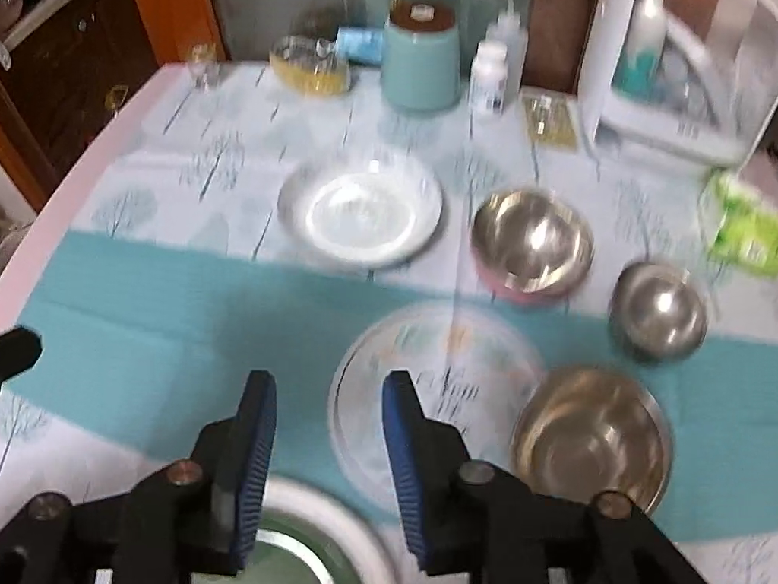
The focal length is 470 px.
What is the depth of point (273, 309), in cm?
45.9
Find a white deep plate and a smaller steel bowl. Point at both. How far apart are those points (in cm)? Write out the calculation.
White deep plate: pixel (362, 211), depth ≈ 51.9 cm
Smaller steel bowl: pixel (530, 245), depth ≈ 43.2 cm
Offset in the image plane ≈ 16.8 cm
Depth offset = 51.9 − 43.2 = 8.7 cm
Distance = √(offset in the image plane² + depth offset²) = √(16.8² + 8.7²) = 18.9 cm
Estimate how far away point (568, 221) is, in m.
0.410
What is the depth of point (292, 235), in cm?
50.8
